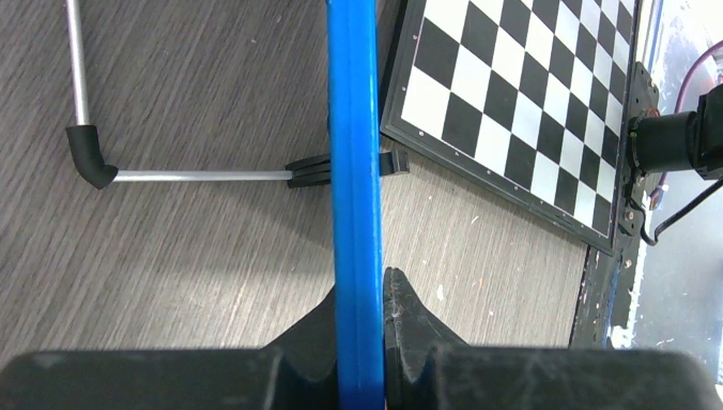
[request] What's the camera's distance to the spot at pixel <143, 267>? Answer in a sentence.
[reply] The camera is separated from the spot at pixel <143, 267> by 209 millimetres.
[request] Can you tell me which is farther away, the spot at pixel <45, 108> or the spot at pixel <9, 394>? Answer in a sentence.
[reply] Depth comparison of the spot at pixel <45, 108> and the spot at pixel <9, 394>: the farther is the spot at pixel <45, 108>.
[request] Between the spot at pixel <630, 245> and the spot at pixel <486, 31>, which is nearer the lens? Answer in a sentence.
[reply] Of the spot at pixel <486, 31> and the spot at pixel <630, 245>, the camera is closer to the spot at pixel <486, 31>.
